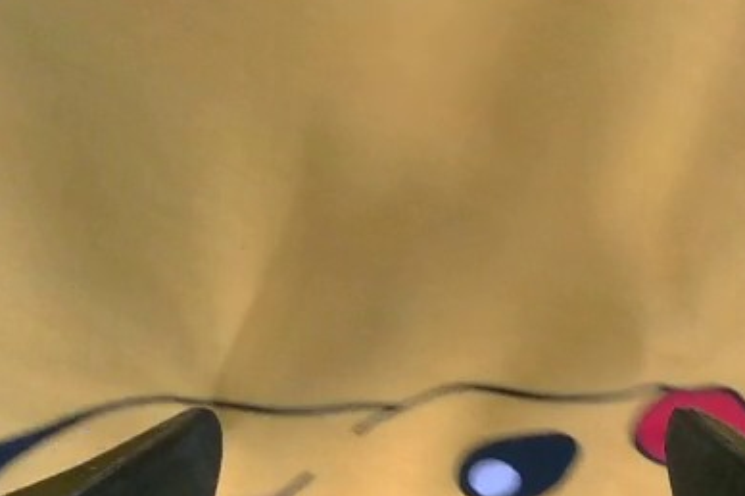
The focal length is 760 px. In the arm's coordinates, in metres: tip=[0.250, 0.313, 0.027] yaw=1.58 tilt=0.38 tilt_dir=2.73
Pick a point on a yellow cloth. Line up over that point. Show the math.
Yellow cloth: pixel (312, 129)
Going straight down, the gripper lands at: (431, 386)
Error right in the image ≈ -0.020 m
Error up in the image ≈ 0.056 m
Image right, in the arm's axes = (cos(yaw), sin(yaw)) = (cos(1.58), sin(1.58)) = (-0.009, 1.000)
Image up, in the arm's axes = (-sin(yaw), cos(yaw)) = (-1.000, -0.009)
Move = error right × image right + error up × image up = -0.020 × (-0.009, 1.000) + 0.056 × (-1.000, -0.009) = (-0.056, -0.021) m
New position = tip + move = (0.250, 0.313) + (-0.056, -0.021) = (0.194, 0.292) m
Distance to move = √((-0.056)² + (-0.021)²) = 0.060 m
Lined up before the move (within 0.02 m)? 0.060 ≥ 0.02, so no
